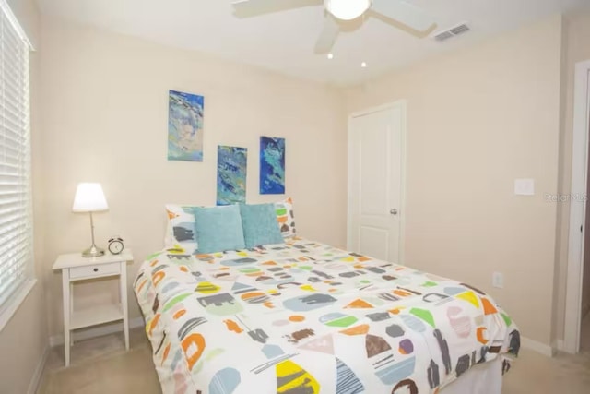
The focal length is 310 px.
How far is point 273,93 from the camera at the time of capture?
3.26 m

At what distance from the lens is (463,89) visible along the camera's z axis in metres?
2.68

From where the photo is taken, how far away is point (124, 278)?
2199mm

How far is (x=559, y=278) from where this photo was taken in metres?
2.24

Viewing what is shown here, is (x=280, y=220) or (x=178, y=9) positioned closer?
(x=178, y=9)

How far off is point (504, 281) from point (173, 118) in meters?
3.04

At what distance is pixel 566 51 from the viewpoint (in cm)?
219

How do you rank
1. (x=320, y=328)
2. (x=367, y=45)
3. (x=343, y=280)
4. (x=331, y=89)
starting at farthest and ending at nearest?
(x=331, y=89), (x=367, y=45), (x=343, y=280), (x=320, y=328)

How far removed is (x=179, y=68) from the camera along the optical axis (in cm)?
272

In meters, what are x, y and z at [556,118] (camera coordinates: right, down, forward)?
(1.83, -0.55, 2.16)

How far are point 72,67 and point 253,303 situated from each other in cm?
227

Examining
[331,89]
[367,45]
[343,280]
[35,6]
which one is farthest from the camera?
[331,89]

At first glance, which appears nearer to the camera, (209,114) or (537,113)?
(537,113)

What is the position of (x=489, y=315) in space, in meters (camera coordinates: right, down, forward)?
(0.93, 0.56, 1.47)

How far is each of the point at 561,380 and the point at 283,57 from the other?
10.4 ft

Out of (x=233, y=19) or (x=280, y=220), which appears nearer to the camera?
(x=233, y=19)

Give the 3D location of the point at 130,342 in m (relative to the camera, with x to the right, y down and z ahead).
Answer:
(-1.24, 1.10, 2.33)

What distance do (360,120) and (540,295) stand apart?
2.34 metres

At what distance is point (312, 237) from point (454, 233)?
149cm

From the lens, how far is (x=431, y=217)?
2.94 meters

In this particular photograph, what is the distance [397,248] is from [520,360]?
4.37ft

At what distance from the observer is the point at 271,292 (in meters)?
1.53

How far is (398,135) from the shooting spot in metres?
3.19
